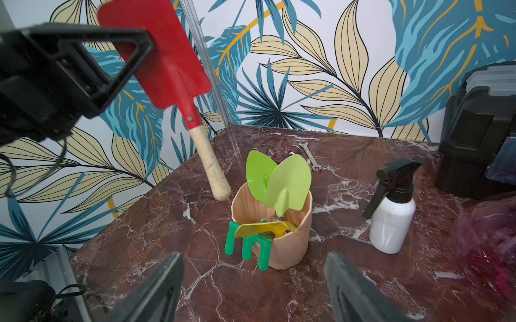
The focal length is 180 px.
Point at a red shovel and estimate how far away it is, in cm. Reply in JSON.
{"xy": [171, 76], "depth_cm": 18.4}
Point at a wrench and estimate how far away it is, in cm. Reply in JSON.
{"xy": [316, 167], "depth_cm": 51.5}
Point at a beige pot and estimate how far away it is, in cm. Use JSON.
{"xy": [289, 247], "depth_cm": 27.4}
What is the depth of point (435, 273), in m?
0.278
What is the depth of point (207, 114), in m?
0.866
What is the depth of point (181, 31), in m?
0.165
